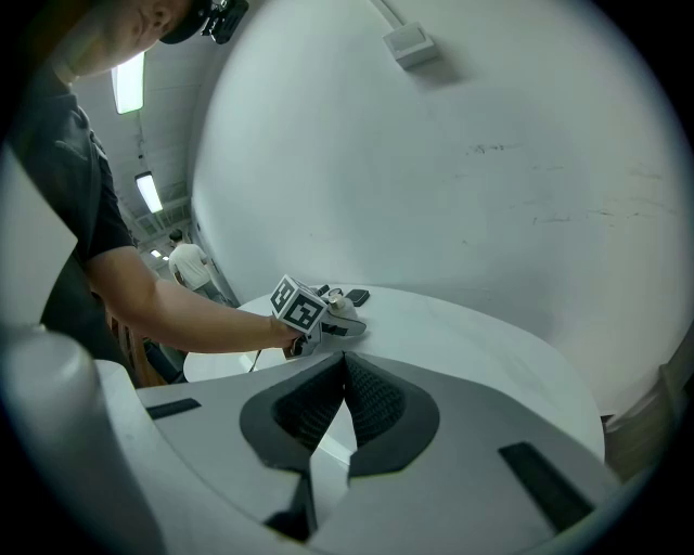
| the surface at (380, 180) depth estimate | 37.3 cm |
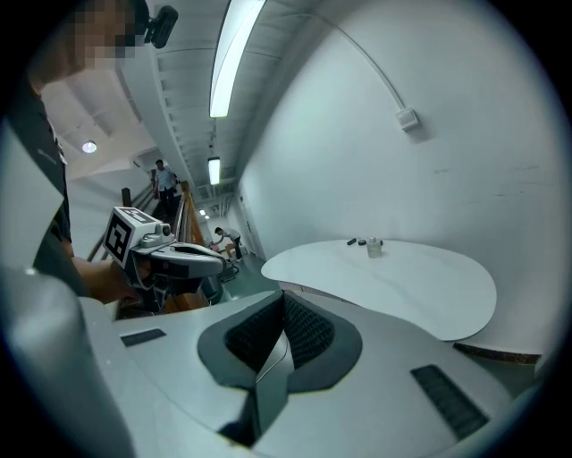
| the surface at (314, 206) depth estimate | 119.5 cm |
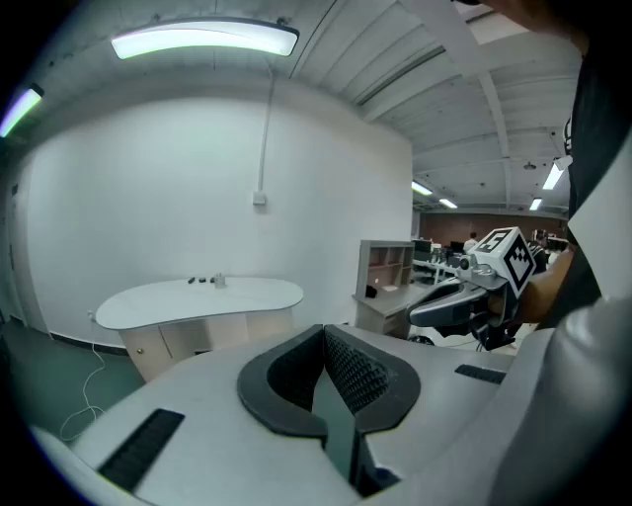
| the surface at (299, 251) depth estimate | 124.3 cm |
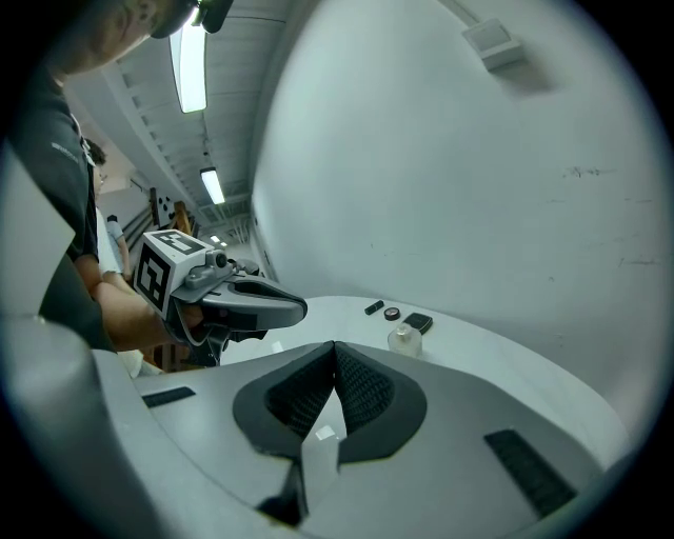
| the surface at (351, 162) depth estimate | 50.3 cm |
